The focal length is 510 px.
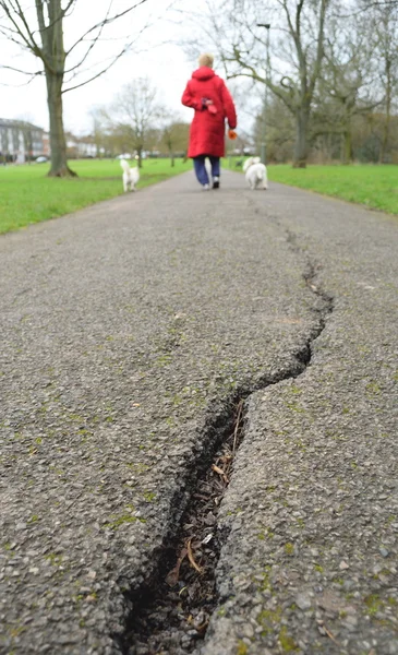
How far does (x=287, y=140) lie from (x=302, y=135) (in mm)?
13929

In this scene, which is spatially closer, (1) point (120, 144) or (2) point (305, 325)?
(2) point (305, 325)

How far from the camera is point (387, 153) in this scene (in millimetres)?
43938

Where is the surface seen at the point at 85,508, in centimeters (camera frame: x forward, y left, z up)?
(119, 26, -42)

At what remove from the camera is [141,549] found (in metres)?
1.06

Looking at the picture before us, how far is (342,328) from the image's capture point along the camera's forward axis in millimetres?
2467

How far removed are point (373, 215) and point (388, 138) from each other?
39.4 meters

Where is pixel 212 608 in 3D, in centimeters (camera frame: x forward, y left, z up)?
(97, -2, -53)

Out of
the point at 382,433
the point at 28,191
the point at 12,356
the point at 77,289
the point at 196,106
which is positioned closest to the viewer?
the point at 382,433

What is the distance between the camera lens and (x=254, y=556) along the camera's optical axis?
3.45ft

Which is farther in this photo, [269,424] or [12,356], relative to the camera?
[12,356]

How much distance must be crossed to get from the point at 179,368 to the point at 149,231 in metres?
3.74

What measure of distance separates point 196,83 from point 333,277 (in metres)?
8.15

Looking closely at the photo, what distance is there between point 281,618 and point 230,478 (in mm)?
476

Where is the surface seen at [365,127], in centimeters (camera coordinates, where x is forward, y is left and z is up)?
(4175, -1354, 1624)

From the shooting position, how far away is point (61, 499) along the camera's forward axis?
4.00 feet

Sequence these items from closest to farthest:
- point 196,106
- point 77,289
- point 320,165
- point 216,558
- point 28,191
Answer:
point 216,558 → point 77,289 → point 196,106 → point 28,191 → point 320,165

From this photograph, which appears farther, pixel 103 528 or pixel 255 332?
pixel 255 332

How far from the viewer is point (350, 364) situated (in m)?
2.03

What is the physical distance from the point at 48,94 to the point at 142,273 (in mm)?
16731

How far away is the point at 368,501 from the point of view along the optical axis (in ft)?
3.98

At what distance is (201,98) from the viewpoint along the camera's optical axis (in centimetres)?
1030

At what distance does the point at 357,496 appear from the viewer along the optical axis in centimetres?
123
